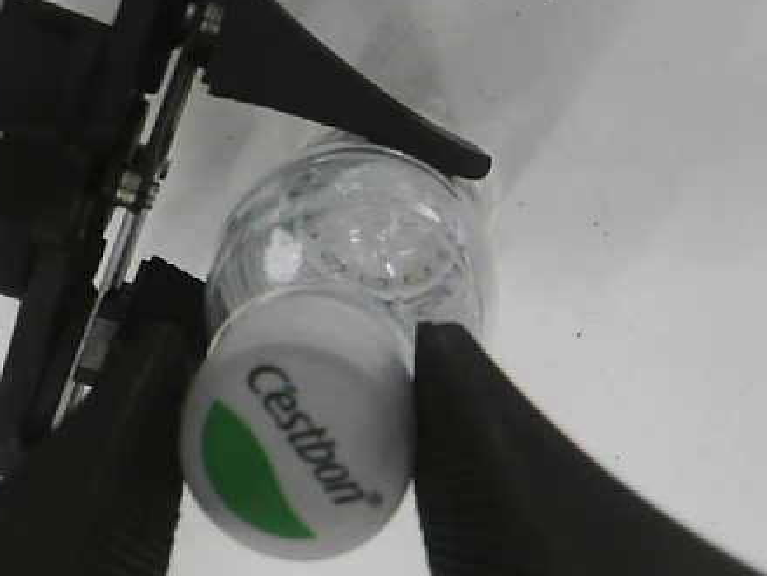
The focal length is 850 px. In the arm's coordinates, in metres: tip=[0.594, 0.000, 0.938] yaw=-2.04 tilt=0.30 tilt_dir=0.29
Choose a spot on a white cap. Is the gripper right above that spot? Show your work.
White cap: pixel (298, 428)
Spot straight below the gripper: (302, 390)
Error right in the picture ≈ 0.002 m
Error up in the picture ≈ 0.002 m
Picture right, in the arm's axes = (cos(yaw), sin(yaw)) = (cos(-2.04), sin(-2.04)) = (-0.452, -0.892)
Picture up, in the arm's axes = (-sin(yaw), cos(yaw)) = (0.892, -0.452)
Move = error right × picture right + error up × picture up = 0.002 × (-0.452, -0.892) + 0.002 × (0.892, -0.452) = (0.001, -0.003) m
New position = tip + move = (0.594, 0.000) + (0.001, -0.003) = (0.595, -0.003) m
Distance to move = √(0.001² + (-0.003)²) = 0.003 m
Lined up (within 0.02 m)? 0.003 < 0.02, so yes
